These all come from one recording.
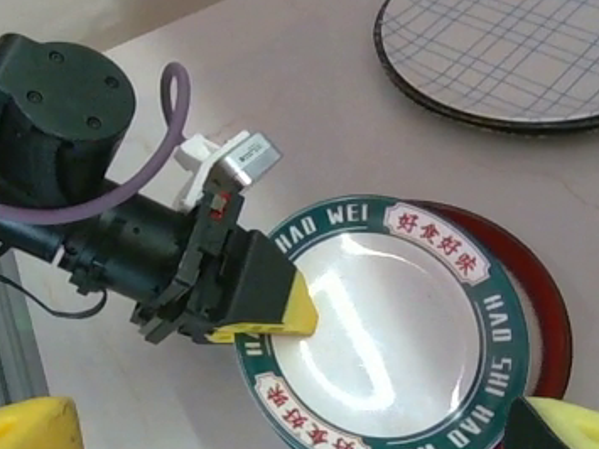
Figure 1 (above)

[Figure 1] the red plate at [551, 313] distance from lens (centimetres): 41.4
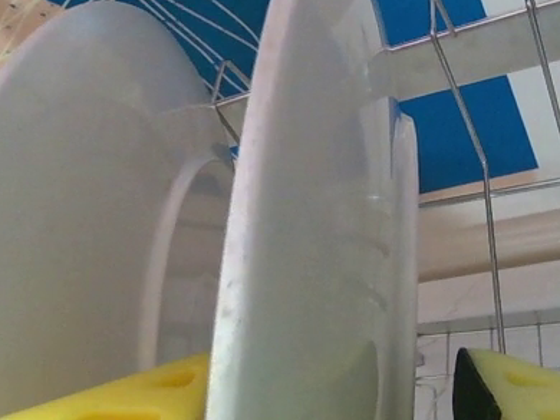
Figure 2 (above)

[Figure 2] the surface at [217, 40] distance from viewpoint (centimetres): 34.9
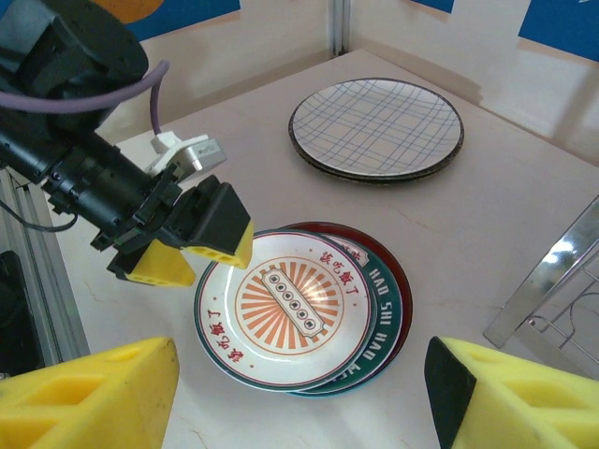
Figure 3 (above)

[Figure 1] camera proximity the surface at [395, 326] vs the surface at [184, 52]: surface at [395, 326]
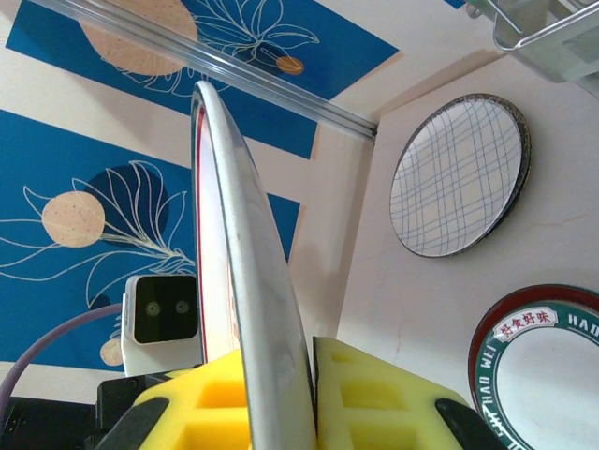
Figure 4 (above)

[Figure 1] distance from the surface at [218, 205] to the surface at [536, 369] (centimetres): 21.5
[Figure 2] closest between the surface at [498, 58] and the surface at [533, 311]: surface at [498, 58]
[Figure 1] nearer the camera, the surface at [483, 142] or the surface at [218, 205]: surface at [218, 205]
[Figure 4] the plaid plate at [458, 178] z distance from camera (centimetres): 57.1
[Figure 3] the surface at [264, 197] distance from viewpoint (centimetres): 53.4
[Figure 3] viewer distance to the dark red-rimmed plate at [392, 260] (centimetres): 41.1
